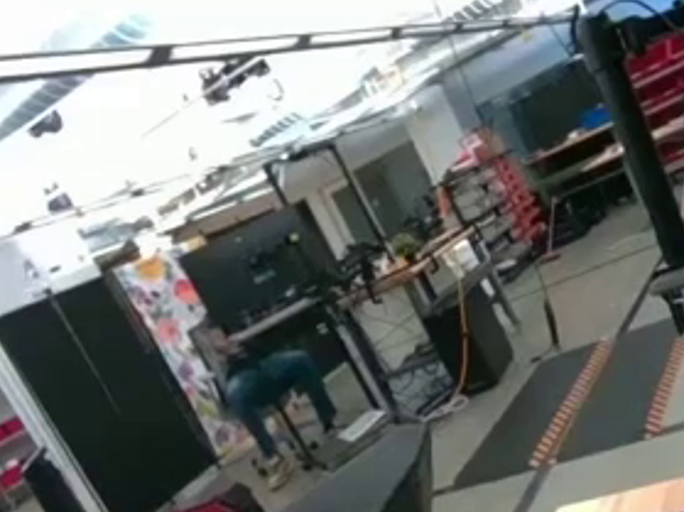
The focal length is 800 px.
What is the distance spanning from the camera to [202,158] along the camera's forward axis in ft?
17.886

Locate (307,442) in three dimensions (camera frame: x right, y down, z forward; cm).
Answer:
(-18.9, 110.3, 474.5)

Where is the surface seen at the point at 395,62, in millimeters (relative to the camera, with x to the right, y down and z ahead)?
(387, -1299, 5505)

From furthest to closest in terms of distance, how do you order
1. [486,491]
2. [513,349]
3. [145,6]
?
1. [513,349]
2. [145,6]
3. [486,491]

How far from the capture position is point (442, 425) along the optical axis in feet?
14.473

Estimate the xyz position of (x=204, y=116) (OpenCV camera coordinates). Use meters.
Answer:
(-0.840, -0.883, 5.449)

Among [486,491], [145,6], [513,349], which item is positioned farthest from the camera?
[513,349]

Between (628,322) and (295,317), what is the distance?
6.160 ft

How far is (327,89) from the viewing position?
5534 millimetres

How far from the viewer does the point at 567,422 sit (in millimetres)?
3466

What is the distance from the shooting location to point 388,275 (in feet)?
15.773

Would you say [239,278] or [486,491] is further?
[239,278]

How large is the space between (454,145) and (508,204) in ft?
1.803

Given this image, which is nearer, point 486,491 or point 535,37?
point 486,491

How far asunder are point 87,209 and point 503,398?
273.8 cm

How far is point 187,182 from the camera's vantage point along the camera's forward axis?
541.4 cm

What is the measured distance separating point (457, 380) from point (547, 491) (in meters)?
1.714

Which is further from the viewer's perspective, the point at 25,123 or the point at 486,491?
the point at 25,123

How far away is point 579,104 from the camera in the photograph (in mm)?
5355

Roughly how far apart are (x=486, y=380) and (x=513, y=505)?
5.379 feet

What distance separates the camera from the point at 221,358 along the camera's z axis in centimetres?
446.5

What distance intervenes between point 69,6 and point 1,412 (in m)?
2.230

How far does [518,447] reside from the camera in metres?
3.502
